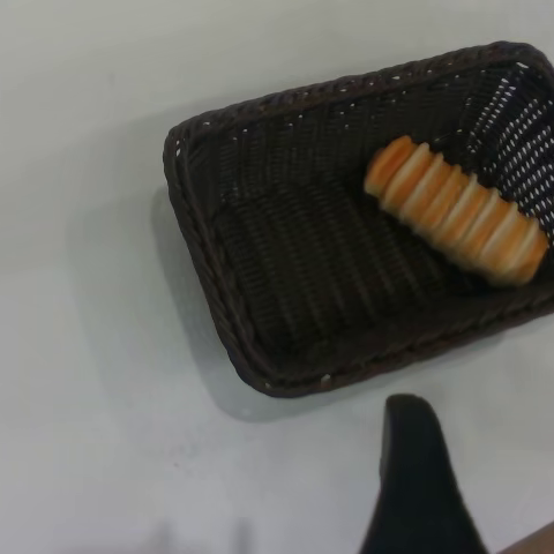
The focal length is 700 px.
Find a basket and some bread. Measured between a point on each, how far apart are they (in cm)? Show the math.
Basket: pixel (327, 297), depth ~ 53.2 cm
Bread: pixel (465, 219), depth ~ 52.0 cm
Gap across the image ~ 11.6 cm
Depth gap = 53.2 - 52.0 = 1.2 cm
Straight-line distance = sqrt(gap across the image**2 + depth gap**2) = sqrt(11.6**2 + 1.2**2) = 11.7 cm
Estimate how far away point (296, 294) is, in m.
0.53
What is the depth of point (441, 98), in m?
0.54
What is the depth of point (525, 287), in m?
0.51
